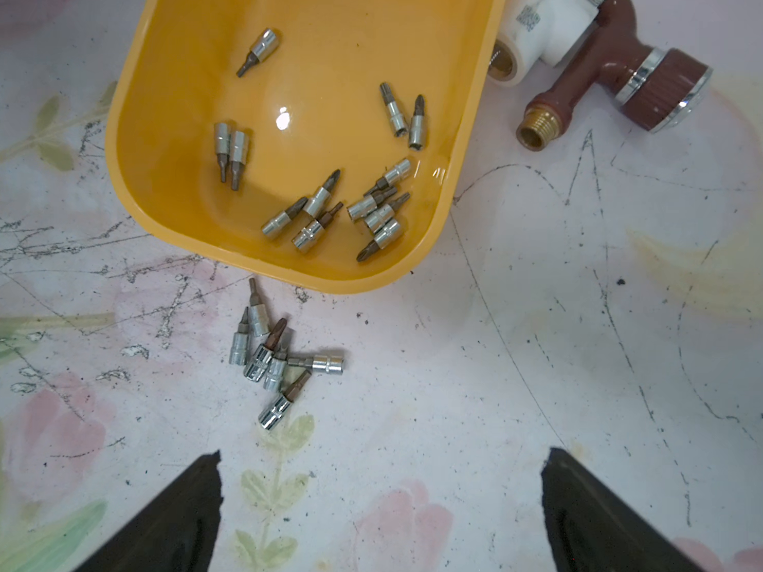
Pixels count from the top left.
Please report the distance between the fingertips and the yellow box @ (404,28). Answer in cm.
around 24.1 centimetres
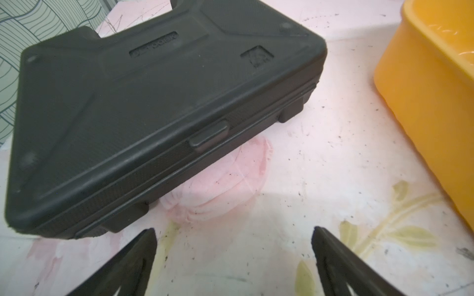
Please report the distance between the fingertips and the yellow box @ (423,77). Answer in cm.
around 16.8 centimetres
